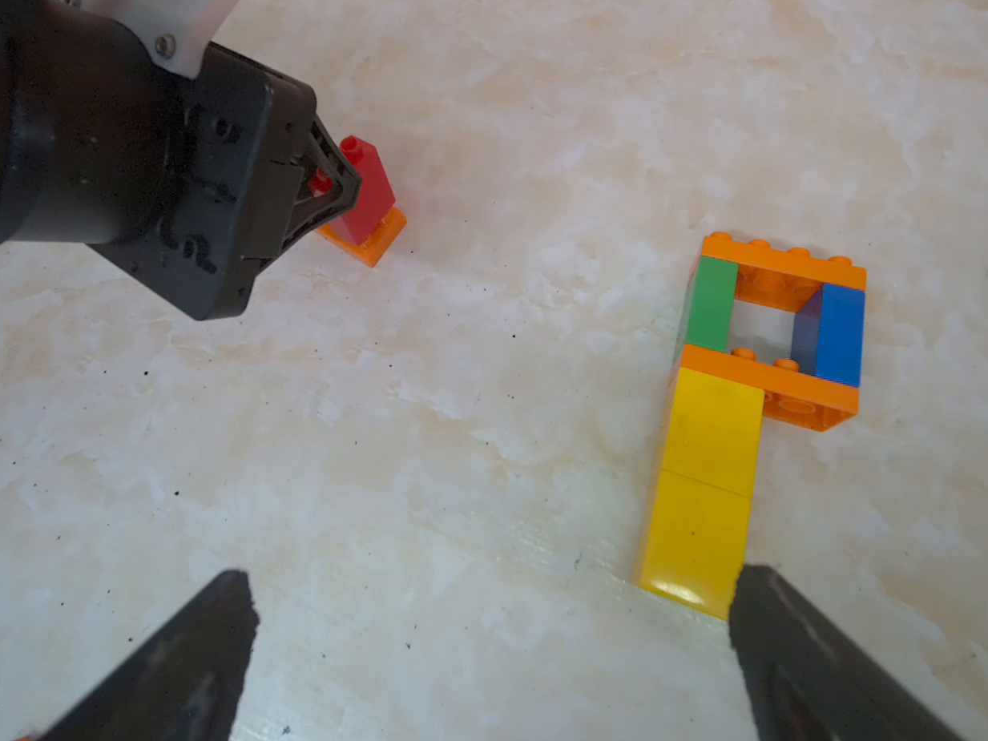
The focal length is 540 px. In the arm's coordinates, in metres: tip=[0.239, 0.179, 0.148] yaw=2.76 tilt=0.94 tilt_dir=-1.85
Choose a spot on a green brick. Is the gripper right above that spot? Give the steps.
Green brick: at (711, 290)
Spot straight below the gripper: (535, 594)
Offset right in the picture: about 0.080 m
Offset up in the picture: about 0.107 m
Picture right, in the arm's axes = (cos(yaw), sin(yaw)) = (cos(2.76), sin(2.76)) = (-0.928, 0.372)
Picture up, in the arm's axes = (-sin(yaw), cos(yaw)) = (-0.372, -0.928)
Move = offset right * picture right + offset up * picture up = 0.080 * (-0.928, 0.372) + 0.107 * (-0.372, -0.928) = (-0.114, -0.070) m
Target = tip + move = (0.239, 0.179) + (-0.114, -0.070) = (0.125, 0.109) m
Length of the move = sqrt((-0.114)^2 + (-0.070)^2) = 0.134 m
Lined up (within 0.02 m)? 0.134 >= 0.02, so no
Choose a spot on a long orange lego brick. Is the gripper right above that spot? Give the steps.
Long orange lego brick: at (780, 277)
Spot straight below the gripper: (535, 594)
Offset right in the picture: about 0.110 m
Offset up in the picture: about 0.113 m
Picture right, in the arm's axes = (cos(yaw), sin(yaw)) = (cos(2.76), sin(2.76)) = (-0.928, 0.372)
Picture up, in the arm's axes = (-sin(yaw), cos(yaw)) = (-0.372, -0.928)
Move = offset right * picture right + offset up * picture up = 0.110 * (-0.928, 0.372) + 0.113 * (-0.372, -0.928) = (-0.144, -0.064) m
Target = tip + move = (0.239, 0.179) + (-0.144, -0.064) = (0.095, 0.115) m
Length of the move = sqrt((-0.144)^2 + (-0.064)^2) = 0.158 m
Lined up (within 0.02 m)? 0.158 >= 0.02, so no
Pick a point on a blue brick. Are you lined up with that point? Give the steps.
Blue brick: at (828, 324)
Spot straight below the gripper: (535, 594)
Offset right in the picture: about 0.121 m
Offset up in the picture: about 0.090 m
Picture right, in the arm's axes = (cos(yaw), sin(yaw)) = (cos(2.76), sin(2.76)) = (-0.928, 0.372)
Picture up, in the arm's axes = (-sin(yaw), cos(yaw)) = (-0.372, -0.928)
Move = offset right * picture right + offset up * picture up = 0.121 * (-0.928, 0.372) + 0.090 * (-0.372, -0.928) = (-0.146, -0.039) m
Target = tip + move = (0.239, 0.179) + (-0.146, -0.039) = (0.093, 0.140) m
Length of the move = sqrt((-0.146)^2 + (-0.039)^2) = 0.151 m
Lined up (within 0.02 m)? 0.151 >= 0.02, so no
